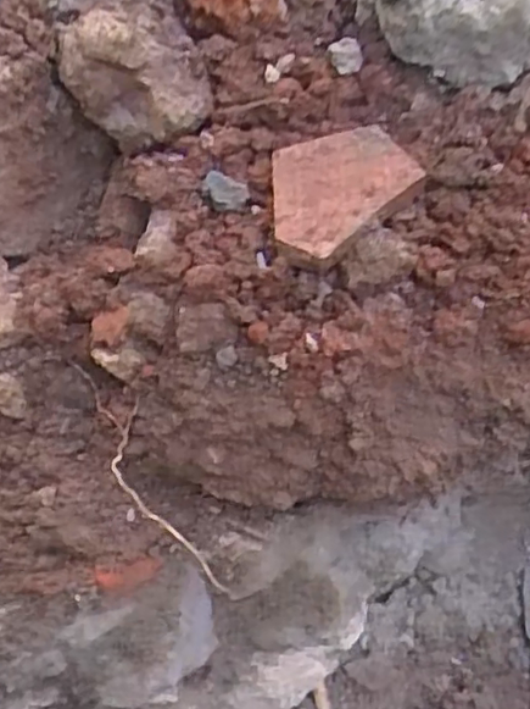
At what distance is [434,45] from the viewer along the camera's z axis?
0.278m

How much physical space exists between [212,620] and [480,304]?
17.2 cm

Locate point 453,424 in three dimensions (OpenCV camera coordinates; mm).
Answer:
(66, 25, 276)

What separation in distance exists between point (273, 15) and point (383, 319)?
0.125 m

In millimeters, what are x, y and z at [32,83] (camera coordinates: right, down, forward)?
(-83, -95, 277)

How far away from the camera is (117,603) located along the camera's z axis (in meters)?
0.289

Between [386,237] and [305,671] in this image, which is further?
[305,671]

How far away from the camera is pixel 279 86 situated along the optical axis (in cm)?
30.1

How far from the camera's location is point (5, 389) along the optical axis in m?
0.289

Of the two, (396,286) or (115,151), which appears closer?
(396,286)

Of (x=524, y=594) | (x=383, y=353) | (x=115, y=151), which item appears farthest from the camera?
(x=524, y=594)

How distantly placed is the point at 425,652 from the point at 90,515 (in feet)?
0.641

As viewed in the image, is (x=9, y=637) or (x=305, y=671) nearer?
(x=9, y=637)

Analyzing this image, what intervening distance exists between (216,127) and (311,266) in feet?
0.231

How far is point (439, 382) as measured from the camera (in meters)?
0.270

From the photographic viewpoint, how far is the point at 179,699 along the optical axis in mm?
331

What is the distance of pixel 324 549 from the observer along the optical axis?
32.8 centimetres

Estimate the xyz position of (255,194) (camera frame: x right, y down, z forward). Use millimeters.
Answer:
(-4, -57, 287)

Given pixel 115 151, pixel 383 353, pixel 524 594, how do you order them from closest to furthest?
pixel 383 353 < pixel 115 151 < pixel 524 594

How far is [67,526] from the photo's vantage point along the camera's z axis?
0.277m

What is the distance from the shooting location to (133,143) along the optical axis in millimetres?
296

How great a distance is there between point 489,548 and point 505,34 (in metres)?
0.248

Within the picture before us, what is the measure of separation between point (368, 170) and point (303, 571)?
0.534ft
